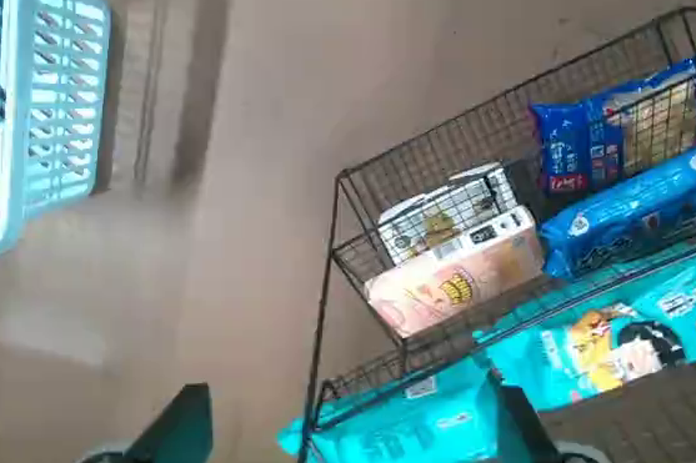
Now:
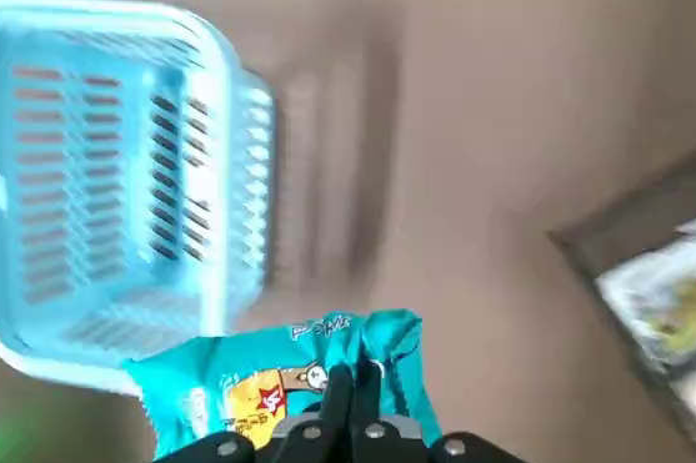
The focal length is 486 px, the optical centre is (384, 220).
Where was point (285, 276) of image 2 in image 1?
[116, 184]
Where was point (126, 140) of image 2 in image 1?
out of view
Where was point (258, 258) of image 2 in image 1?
[85, 162]
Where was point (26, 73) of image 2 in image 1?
out of view
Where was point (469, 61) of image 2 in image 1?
[287, 8]
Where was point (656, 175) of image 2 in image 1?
[435, 129]
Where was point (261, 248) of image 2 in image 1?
[90, 153]
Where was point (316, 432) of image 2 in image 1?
on the gripper
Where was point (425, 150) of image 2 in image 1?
[245, 83]
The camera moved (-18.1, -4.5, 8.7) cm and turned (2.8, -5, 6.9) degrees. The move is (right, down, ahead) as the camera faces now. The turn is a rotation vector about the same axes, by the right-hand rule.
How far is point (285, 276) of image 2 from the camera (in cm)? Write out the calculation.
In image 1: (116, 184)
Lens distortion: small
With the camera's turn undone = (116, 184) rotated by (-2.8, 5, -6.9) degrees = (168, 237)
Shift in x = 168 - 285 = -117 px
Pixels from centre = 168 - 384 = -216 px
Depth = (focal length * move right - pixels from centre * move ahead) / shift = (486 * (-18.1) - (-216) * 8.7) / (-117) = (-8796.6 - (-1879.2)) / (-117) = -6917.4 / (-117) = 59.1 cm
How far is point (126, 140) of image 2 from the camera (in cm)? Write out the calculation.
In image 1: out of view, so can't triangulate
Depth ≈ 55.0 cm
